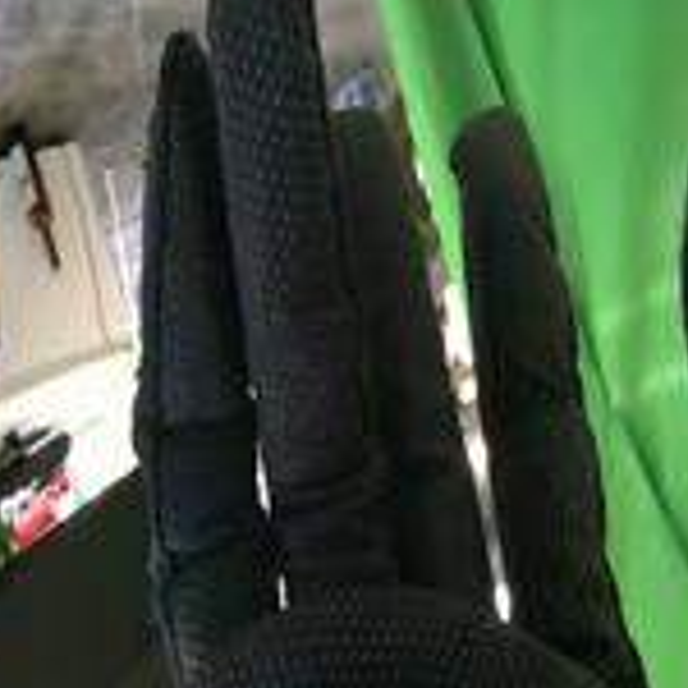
depth reading for the spot at <75, 149> ... 2.27 m.
measured depth of the spot at <621, 314> ... 1.10 m.
depth of the spot at <405, 29> ... 1.27 m.
depth order the spot at <162, 6> vs the spot at <621, 364> - farther ... The spot at <162, 6>.
estimated 3D distance, the spot at <621, 314> to the spot at <162, 6> ... 1.67 m.
depth order the spot at <571, 20> vs the spot at <6, 167> - farther ... The spot at <6, 167>.
the spot at <621, 364> ↔ the spot at <75, 149> distance ... 2.14 m.
